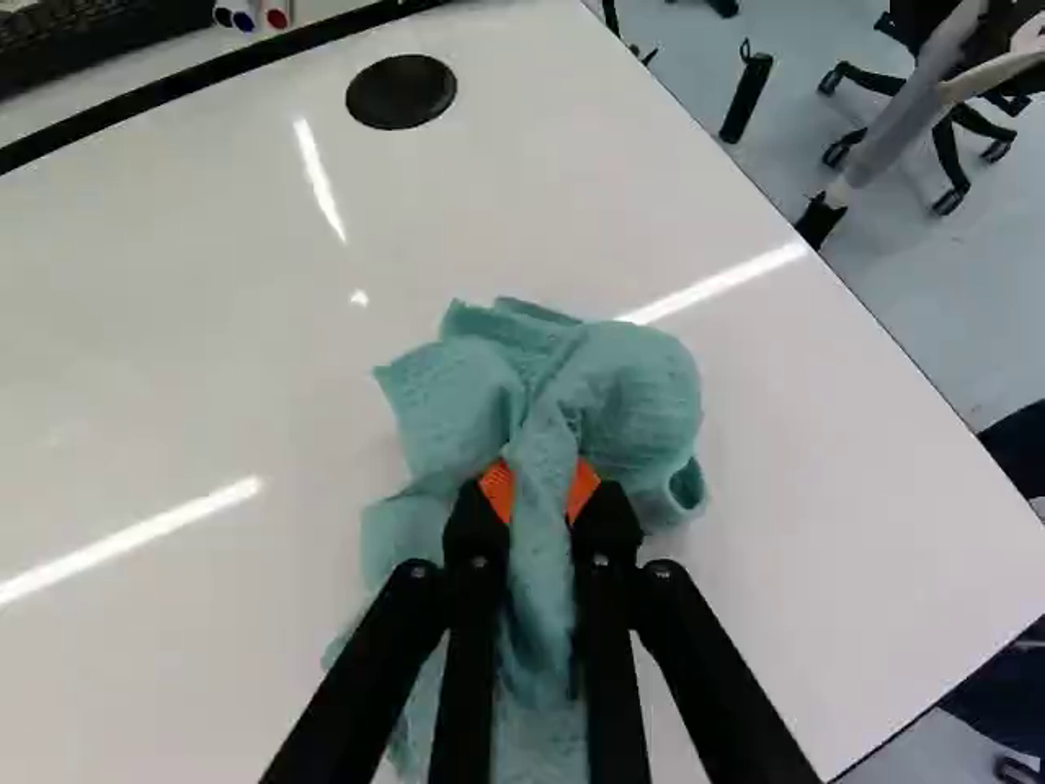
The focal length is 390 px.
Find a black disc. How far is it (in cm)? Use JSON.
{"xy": [404, 90], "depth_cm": 31.3}
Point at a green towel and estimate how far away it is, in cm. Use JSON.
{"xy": [539, 387], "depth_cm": 15.1}
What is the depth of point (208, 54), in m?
0.333
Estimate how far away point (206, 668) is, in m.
0.180
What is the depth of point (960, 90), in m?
0.720
